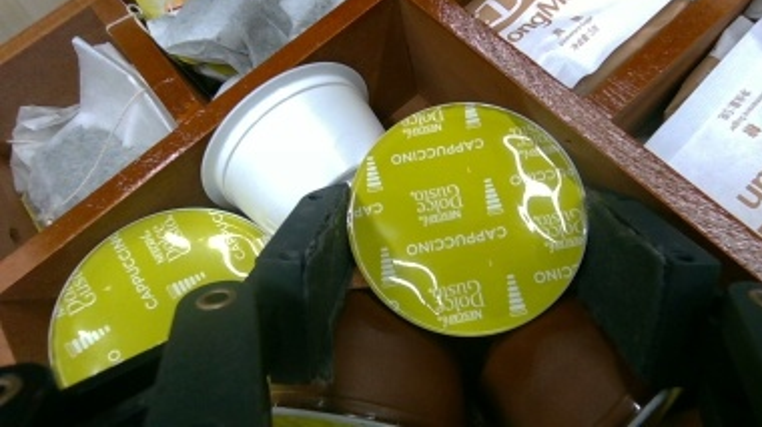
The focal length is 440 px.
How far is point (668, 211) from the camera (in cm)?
8.7
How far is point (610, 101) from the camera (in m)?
0.095
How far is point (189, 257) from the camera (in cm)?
10.6
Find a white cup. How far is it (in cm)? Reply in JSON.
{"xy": [299, 131], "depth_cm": 10.3}
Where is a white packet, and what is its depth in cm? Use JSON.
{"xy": [754, 139], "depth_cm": 9.8}
